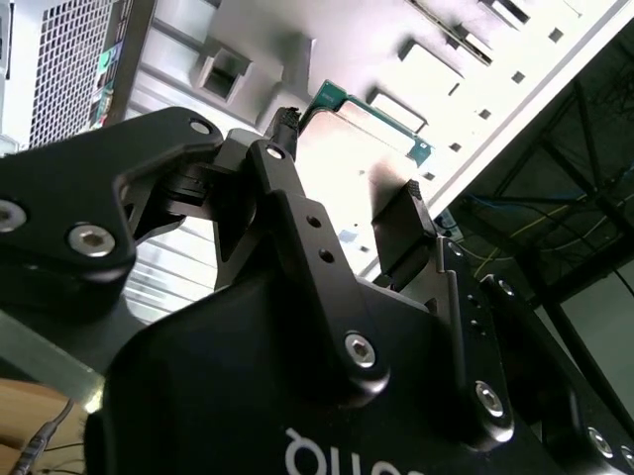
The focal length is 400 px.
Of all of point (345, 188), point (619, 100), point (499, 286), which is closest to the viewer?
point (499, 286)

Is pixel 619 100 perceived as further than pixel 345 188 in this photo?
Yes

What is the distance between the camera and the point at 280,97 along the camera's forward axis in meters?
0.21

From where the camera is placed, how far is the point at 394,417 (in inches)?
2.76

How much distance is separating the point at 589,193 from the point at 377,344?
1.18 m

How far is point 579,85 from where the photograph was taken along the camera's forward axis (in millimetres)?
1016

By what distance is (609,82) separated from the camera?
113.3 cm

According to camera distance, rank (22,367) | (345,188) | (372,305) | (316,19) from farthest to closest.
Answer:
(316,19) > (345,188) > (372,305) > (22,367)

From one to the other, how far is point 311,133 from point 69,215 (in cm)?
8.8

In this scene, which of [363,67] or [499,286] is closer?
[499,286]

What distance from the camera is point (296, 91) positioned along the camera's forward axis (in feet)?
0.71

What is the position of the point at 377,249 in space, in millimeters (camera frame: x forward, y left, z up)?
(156, -25, -5)

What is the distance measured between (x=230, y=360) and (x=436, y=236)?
3.68 inches

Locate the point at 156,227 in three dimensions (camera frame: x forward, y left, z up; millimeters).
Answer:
(103, 42, 2)

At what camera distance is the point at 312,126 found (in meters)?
0.14

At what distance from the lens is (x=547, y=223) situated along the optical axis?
1465 mm

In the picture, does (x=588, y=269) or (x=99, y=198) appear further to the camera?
(x=588, y=269)

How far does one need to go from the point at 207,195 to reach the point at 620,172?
1604 mm

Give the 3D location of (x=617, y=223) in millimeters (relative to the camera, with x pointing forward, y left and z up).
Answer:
(1046, -816, 35)

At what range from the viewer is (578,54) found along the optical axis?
13.04 inches

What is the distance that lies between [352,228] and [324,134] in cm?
4.3

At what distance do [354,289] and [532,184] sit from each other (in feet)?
4.82

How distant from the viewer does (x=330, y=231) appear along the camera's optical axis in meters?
0.09
